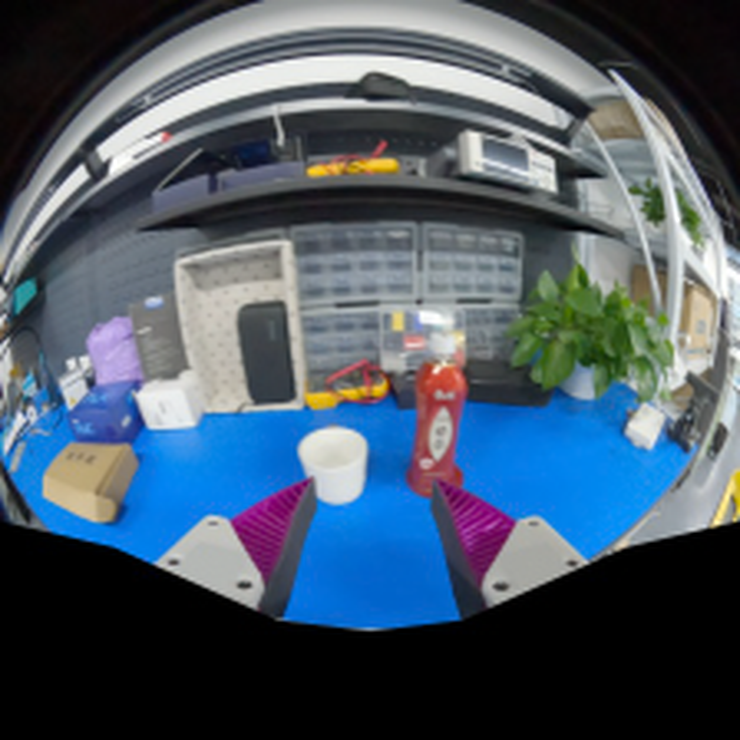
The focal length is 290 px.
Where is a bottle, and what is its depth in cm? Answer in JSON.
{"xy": [441, 384], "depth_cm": 31.4}
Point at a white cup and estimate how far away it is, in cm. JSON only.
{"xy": [335, 457], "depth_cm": 41.0}
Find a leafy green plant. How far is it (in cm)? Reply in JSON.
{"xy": [569, 322], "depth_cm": 50.0}
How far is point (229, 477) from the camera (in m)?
0.412
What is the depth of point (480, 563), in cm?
7.1
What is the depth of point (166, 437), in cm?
49.7
